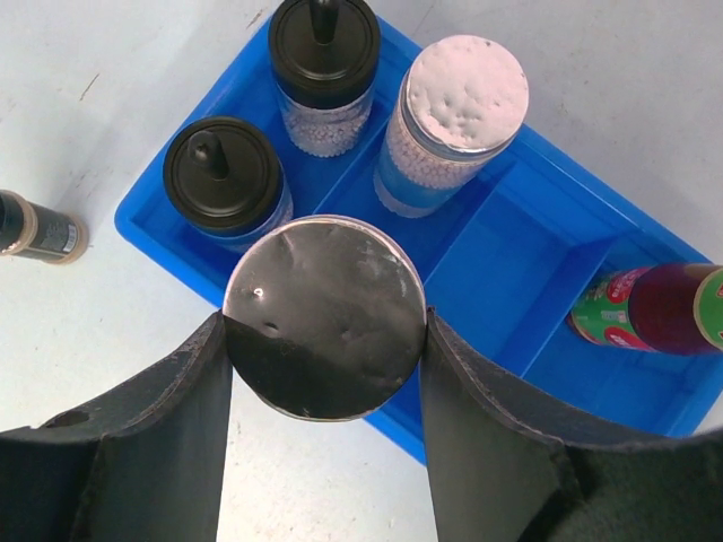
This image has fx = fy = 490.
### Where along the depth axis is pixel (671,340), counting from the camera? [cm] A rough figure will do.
Roughly 27 centimetres from the viewpoint.

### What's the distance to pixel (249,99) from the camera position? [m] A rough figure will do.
Depth: 0.31 metres.

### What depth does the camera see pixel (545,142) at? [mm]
It's 297 millimetres away.

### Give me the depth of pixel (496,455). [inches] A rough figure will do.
The camera is 3 inches from pixel (496,455).

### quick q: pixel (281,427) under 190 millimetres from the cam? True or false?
False.

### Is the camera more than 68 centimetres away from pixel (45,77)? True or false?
False.

